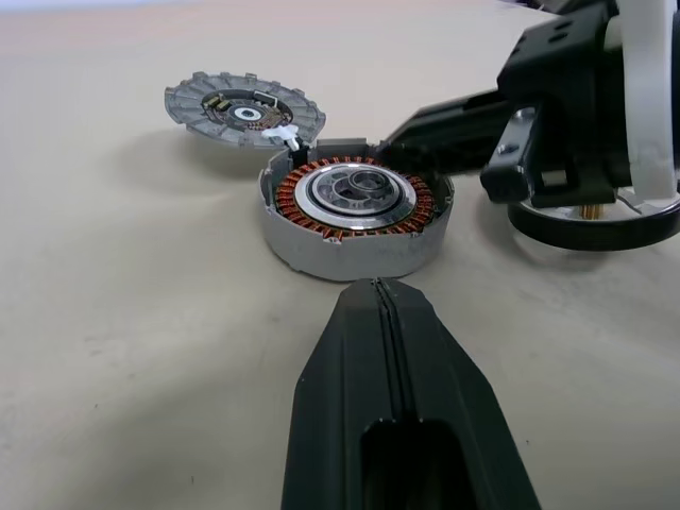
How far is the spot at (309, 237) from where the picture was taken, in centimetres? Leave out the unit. 17.6
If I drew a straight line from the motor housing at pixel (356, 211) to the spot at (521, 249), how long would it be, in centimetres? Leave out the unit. 8.9
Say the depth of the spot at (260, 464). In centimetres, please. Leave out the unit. 12.7
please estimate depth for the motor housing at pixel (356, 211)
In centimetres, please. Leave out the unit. 19.1
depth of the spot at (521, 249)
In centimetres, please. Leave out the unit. 21.3
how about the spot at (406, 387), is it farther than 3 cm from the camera Yes
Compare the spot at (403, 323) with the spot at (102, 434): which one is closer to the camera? spot at (403, 323)
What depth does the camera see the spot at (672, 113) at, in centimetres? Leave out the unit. 11.0
